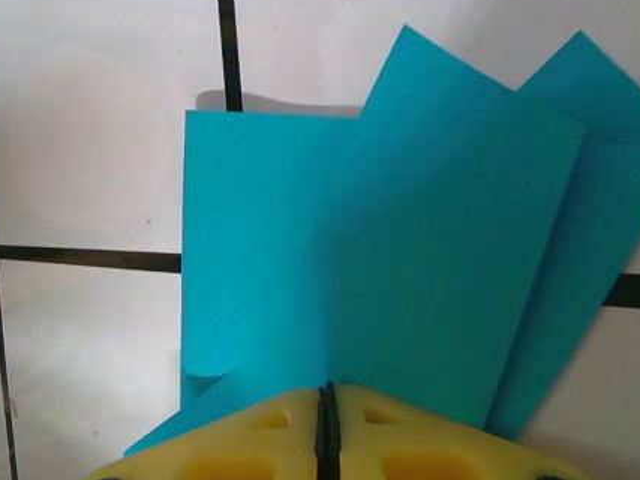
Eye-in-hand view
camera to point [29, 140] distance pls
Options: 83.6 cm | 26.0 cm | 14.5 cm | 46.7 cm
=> 14.5 cm
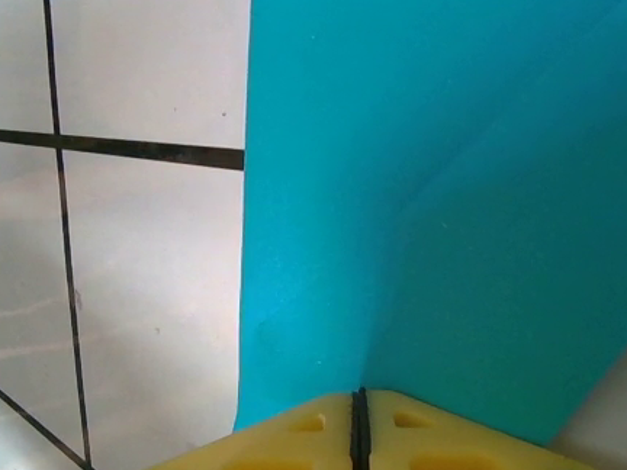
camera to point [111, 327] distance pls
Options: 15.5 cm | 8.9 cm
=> 15.5 cm
